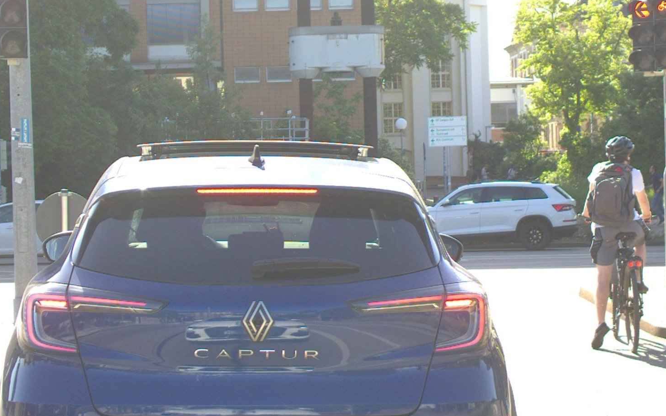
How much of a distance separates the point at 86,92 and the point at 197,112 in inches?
502

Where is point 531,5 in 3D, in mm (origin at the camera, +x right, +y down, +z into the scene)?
(9993, -10155, 78530)

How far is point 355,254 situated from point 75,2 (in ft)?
165

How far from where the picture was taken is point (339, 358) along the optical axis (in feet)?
16.1

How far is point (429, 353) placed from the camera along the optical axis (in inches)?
195

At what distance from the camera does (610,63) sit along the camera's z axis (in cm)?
7566

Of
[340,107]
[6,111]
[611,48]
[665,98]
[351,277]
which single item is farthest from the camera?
[611,48]

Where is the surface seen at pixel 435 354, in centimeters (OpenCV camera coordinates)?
(32, 46, 496)

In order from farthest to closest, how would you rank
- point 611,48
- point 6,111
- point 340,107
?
point 611,48
point 340,107
point 6,111

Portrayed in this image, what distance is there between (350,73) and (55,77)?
18395 mm

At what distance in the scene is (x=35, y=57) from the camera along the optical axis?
173 feet

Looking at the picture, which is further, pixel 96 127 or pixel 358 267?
pixel 96 127

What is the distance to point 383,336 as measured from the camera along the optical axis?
194 inches

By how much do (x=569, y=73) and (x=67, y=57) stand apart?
3203 centimetres

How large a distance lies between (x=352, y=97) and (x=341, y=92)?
1100 mm

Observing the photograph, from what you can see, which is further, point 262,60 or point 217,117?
point 262,60

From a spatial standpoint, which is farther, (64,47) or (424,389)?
(64,47)

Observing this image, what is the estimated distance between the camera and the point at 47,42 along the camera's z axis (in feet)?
174

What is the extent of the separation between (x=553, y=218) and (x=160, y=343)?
32.6m

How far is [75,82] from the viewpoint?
52.5 meters

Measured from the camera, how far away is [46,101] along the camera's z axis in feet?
172

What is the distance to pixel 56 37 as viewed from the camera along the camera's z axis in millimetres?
52908

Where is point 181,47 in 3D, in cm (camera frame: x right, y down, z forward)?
(-774, -814, 7946)
